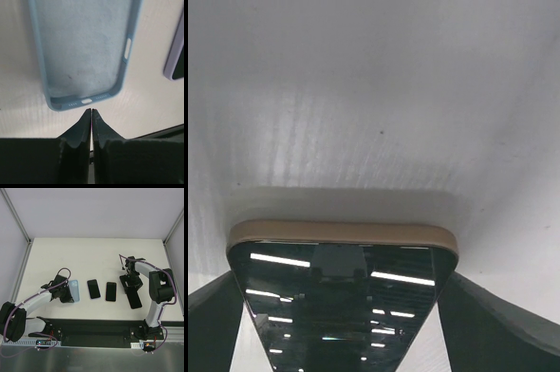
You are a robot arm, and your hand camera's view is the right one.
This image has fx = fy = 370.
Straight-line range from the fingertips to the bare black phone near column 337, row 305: 1.2 cm.
